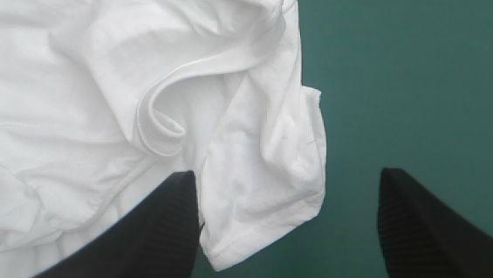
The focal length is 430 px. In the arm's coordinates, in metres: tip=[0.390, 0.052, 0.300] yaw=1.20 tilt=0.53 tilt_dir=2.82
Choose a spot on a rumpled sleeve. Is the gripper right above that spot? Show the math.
Rumpled sleeve: at (261, 160)
Going straight down, the gripper lands at: (286, 176)
Offset right in the picture ≈ -0.019 m
Offset up in the picture ≈ 0.011 m
Picture right, in the arm's axes = (cos(yaw), sin(yaw)) = (cos(1.20), sin(1.20)) = (0.362, 0.932)
Picture up, in the arm's axes = (-sin(yaw), cos(yaw)) = (-0.932, 0.362)
Move = offset right × picture right + offset up × picture up = -0.019 × (0.362, 0.932) + 0.011 × (-0.932, 0.362) = (-0.017, -0.014) m
Target = tip + move = (0.390, 0.052) + (-0.017, -0.014) = (0.373, 0.038) m
Distance to move = √((-0.017)² + (-0.014)²) = 0.022 m
Lined up (within 0.02 m)? 0.022 ≥ 0.02, so no
